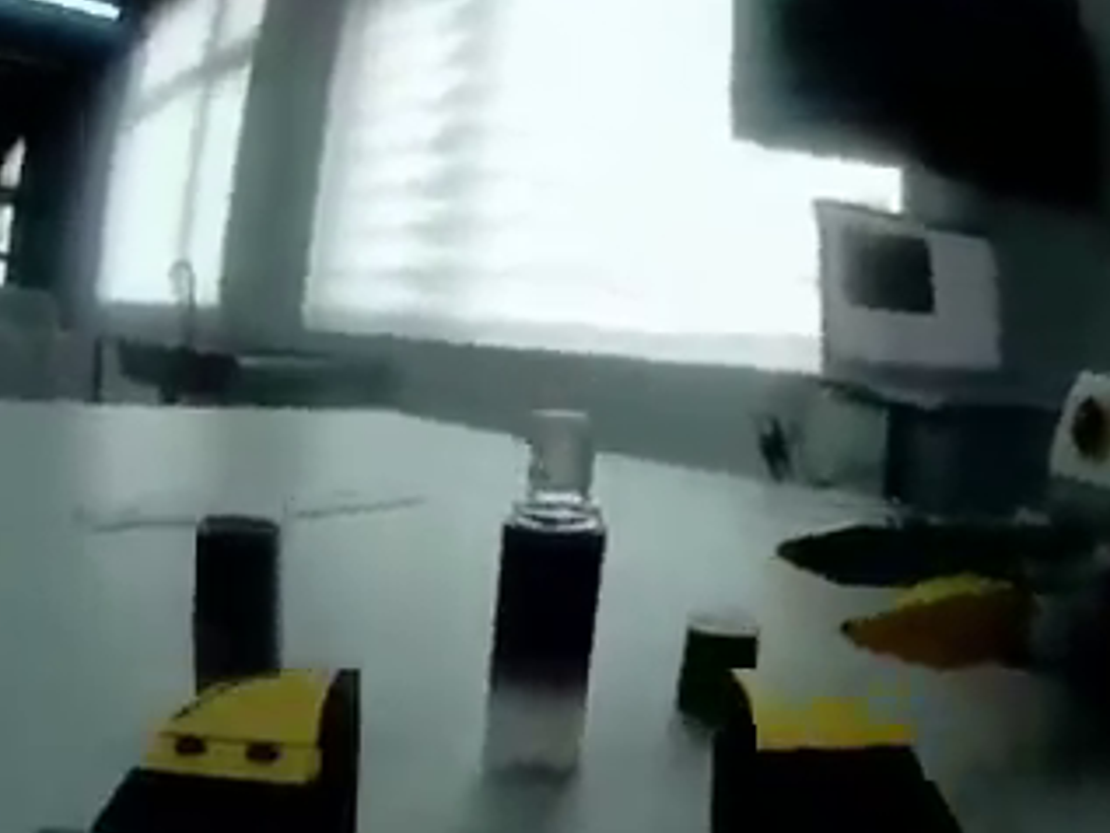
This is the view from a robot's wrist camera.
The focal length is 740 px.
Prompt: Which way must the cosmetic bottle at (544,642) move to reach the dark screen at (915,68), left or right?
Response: Right

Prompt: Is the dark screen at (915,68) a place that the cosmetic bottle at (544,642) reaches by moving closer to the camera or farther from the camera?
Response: Farther

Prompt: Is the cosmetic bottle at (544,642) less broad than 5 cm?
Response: Yep

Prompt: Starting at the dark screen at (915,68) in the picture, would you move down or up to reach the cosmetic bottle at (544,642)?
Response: Down

